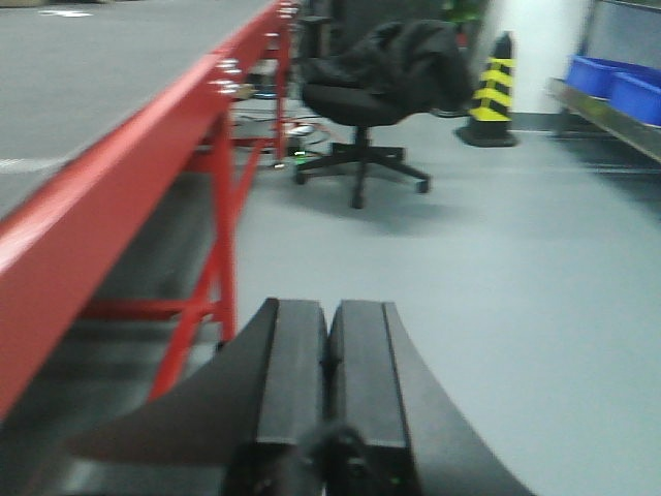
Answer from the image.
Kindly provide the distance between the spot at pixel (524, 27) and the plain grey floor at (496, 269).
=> 1.99 m
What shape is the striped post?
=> Tall and narrow, with a wider base
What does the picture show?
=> A grey floor beside a red-framed conveyor or table, with a black office chair, a black and yellow striped post and blue bins in the background, and dark gripper fingers in front.
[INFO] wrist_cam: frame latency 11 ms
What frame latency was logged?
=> 11 ms
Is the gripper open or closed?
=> The gripper looks closed, or very nearly so.
